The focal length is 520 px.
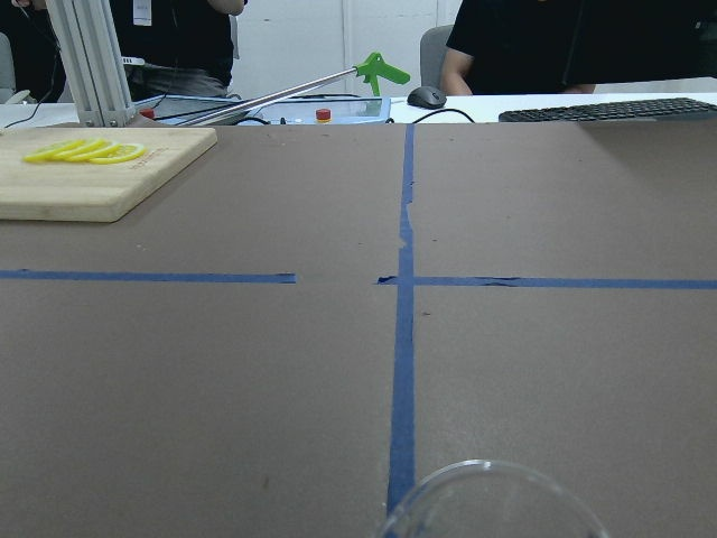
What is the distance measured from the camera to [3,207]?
432mm

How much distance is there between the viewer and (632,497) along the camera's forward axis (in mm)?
192

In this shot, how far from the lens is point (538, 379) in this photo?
0.818ft

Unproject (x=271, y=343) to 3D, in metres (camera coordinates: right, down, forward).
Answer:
(-0.048, 0.041, 0.280)

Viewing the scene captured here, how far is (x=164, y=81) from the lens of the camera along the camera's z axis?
1.559m

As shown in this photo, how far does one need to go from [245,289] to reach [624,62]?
2.090 ft

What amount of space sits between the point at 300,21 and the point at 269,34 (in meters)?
0.160

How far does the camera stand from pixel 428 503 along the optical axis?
7.60 inches

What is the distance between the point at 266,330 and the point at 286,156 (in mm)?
326

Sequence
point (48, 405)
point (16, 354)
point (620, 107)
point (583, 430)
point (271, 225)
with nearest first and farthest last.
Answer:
point (583, 430) → point (48, 405) → point (16, 354) → point (271, 225) → point (620, 107)

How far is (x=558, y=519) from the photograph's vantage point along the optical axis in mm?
185

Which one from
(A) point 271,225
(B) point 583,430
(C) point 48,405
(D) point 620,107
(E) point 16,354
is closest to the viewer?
(B) point 583,430

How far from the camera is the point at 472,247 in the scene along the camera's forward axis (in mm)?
372

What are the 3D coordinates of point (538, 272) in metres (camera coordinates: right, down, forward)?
(0.116, 0.004, 0.337)

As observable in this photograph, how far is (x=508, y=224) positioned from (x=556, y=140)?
0.815 feet

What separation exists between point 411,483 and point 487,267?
7.06 inches

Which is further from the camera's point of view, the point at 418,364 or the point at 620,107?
the point at 620,107

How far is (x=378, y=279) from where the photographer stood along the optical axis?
0.336m

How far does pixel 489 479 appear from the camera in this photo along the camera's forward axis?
0.201 m

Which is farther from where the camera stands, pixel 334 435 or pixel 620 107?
pixel 620 107

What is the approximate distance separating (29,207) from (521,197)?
414 millimetres

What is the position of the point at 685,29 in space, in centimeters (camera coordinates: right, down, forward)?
(43.7, -31.9, 69.2)

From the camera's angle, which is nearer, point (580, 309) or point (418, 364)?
point (418, 364)
